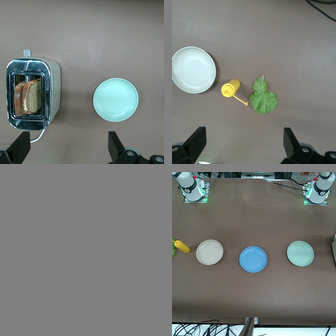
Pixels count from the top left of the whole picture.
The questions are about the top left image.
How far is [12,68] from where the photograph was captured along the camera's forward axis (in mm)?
421

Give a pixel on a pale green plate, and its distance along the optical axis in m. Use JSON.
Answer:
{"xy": [116, 100], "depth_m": 0.604}

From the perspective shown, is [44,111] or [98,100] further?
[98,100]

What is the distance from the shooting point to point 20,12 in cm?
57.2

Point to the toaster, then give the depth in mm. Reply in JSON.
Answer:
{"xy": [54, 92], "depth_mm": 478}

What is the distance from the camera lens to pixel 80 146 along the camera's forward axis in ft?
2.115

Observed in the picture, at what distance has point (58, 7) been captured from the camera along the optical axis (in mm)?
565

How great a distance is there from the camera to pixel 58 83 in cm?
54.7

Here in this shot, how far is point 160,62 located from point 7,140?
2.692 ft

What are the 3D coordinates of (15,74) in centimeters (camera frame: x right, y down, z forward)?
(-21.7, -2.4, 42.7)

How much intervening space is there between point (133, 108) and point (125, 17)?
395 mm

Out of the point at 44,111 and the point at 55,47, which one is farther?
the point at 55,47

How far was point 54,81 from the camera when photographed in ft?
1.541

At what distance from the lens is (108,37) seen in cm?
57.6

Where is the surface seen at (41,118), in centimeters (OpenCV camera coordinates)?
(-14.0, 12.3, 44.6)

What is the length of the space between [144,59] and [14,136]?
0.723 metres

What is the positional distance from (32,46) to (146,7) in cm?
51.1

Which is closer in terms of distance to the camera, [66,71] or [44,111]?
[44,111]

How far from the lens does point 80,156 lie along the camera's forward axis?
65.2cm
